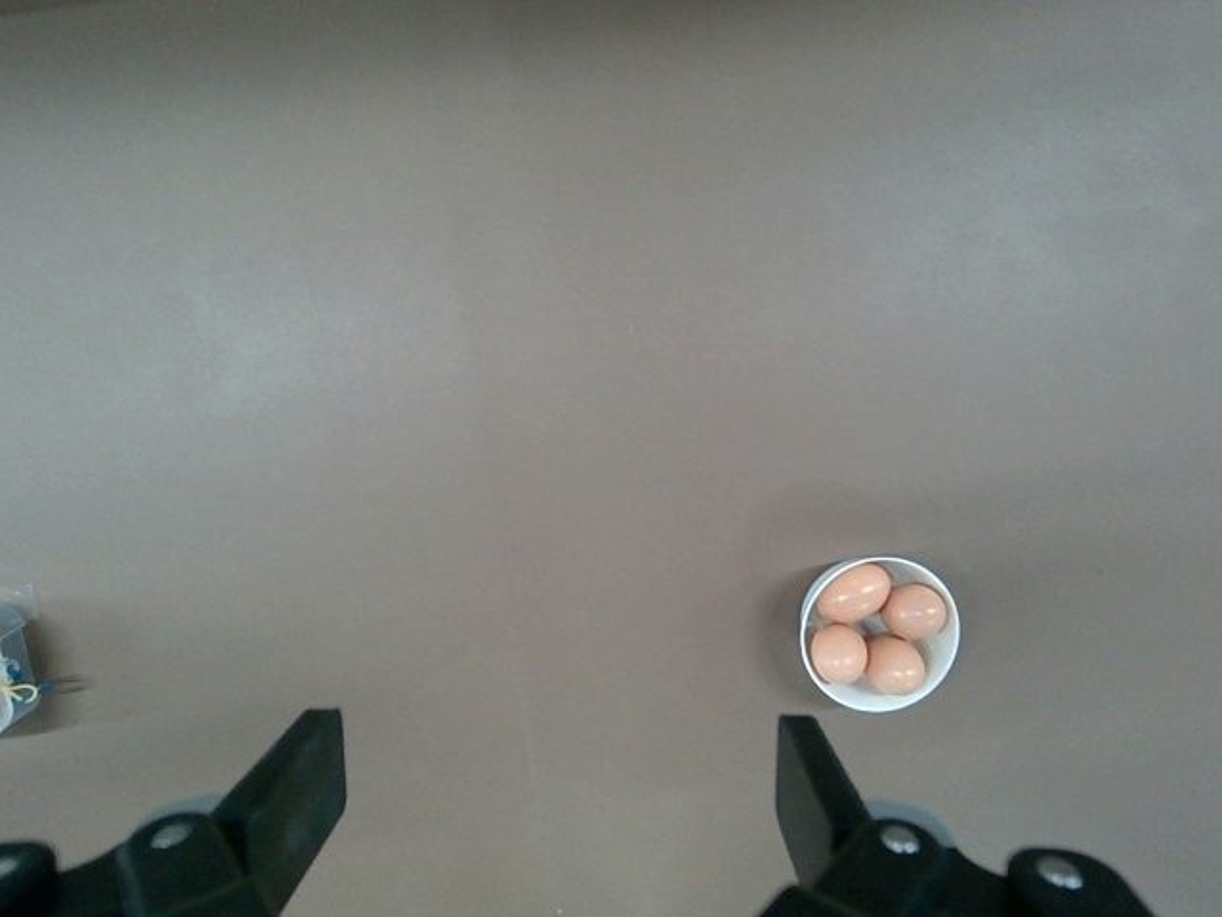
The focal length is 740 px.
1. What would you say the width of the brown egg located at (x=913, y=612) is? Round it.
Close to 2 inches.
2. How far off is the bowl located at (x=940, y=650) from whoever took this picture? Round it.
I'd say 21 inches.
